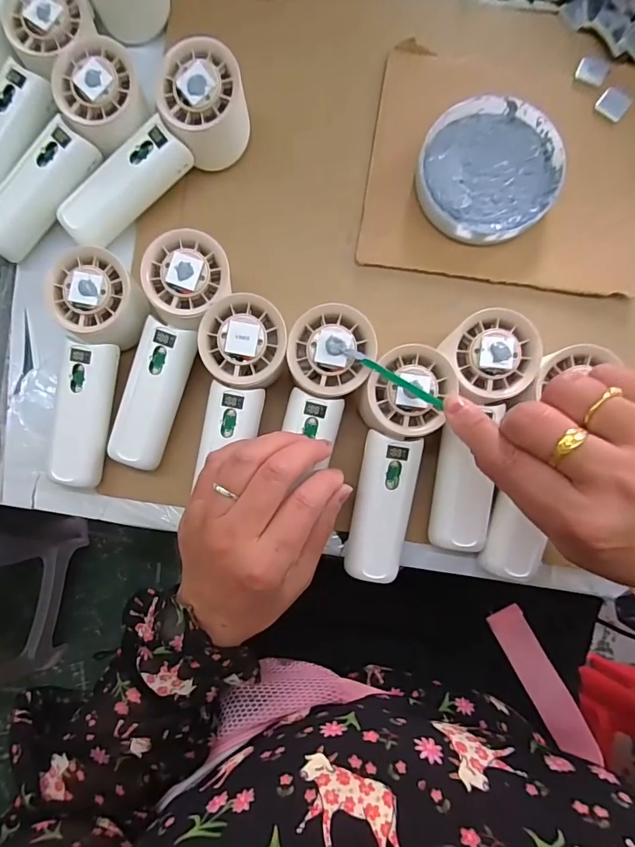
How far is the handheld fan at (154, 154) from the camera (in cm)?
32.7
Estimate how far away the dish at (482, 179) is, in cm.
34.1
